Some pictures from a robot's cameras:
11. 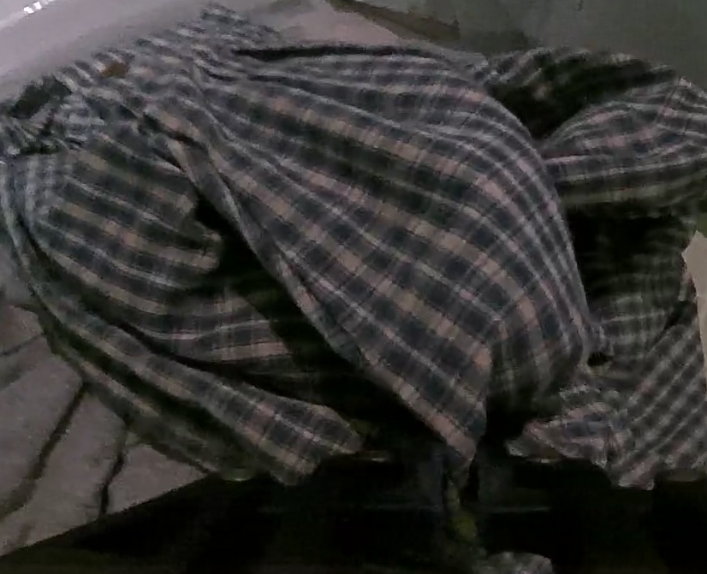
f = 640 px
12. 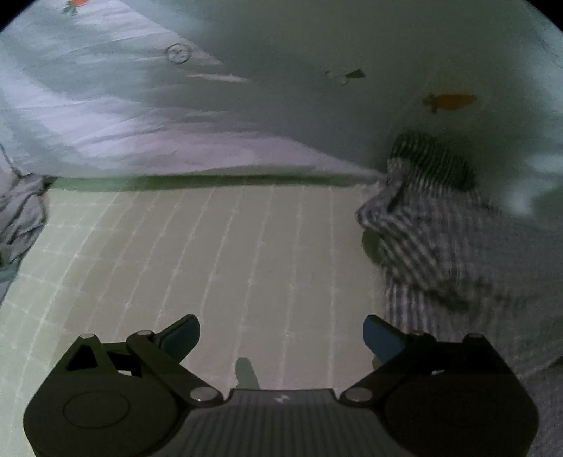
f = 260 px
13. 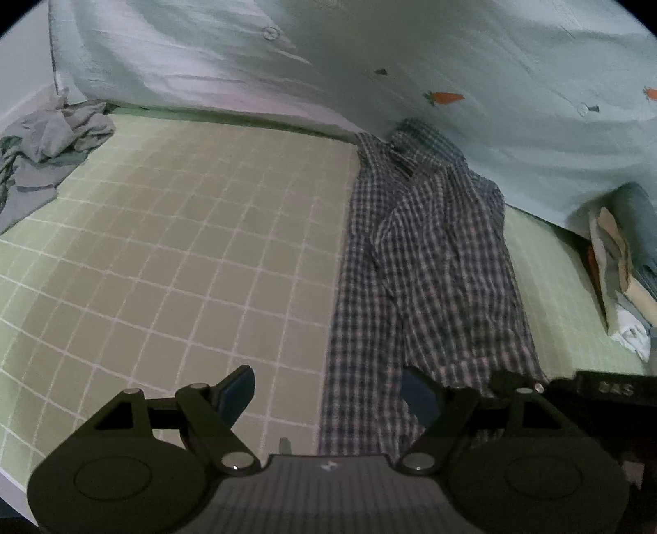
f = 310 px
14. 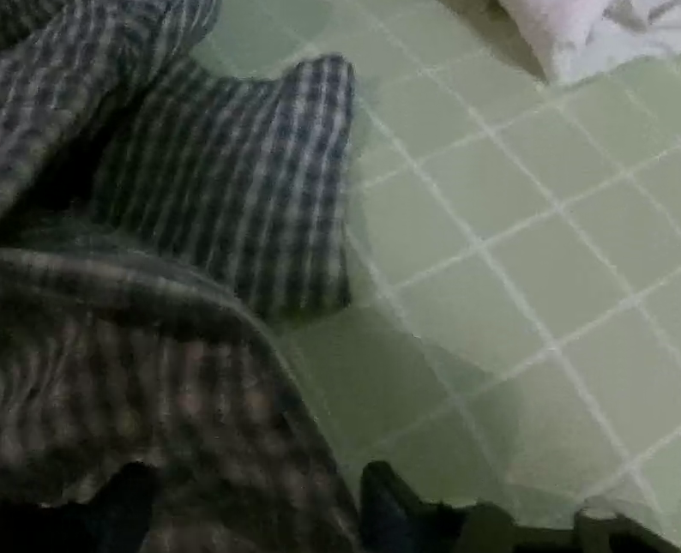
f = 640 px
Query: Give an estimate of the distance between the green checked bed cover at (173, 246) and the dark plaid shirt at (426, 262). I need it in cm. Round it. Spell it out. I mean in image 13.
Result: Twenty-seven centimetres
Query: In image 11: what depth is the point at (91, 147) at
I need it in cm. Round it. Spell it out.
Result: Nineteen centimetres
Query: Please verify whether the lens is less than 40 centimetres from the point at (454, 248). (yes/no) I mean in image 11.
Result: Yes
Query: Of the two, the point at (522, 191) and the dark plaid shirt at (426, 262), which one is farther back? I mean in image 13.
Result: The point at (522, 191)
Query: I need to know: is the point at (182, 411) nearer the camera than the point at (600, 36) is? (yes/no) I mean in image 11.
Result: Yes
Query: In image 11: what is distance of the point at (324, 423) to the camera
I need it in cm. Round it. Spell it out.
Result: Seventeen centimetres
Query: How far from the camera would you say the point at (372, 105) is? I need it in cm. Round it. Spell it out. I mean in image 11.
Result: Nineteen centimetres
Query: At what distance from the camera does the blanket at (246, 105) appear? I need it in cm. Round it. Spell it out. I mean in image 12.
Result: Twenty-eight centimetres
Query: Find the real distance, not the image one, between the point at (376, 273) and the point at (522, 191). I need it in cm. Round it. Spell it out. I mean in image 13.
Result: Forty-nine centimetres
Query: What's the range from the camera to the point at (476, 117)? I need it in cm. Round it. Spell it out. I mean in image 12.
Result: Twenty-five centimetres
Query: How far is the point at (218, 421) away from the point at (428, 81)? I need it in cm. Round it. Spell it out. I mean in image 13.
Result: Fifty-six centimetres
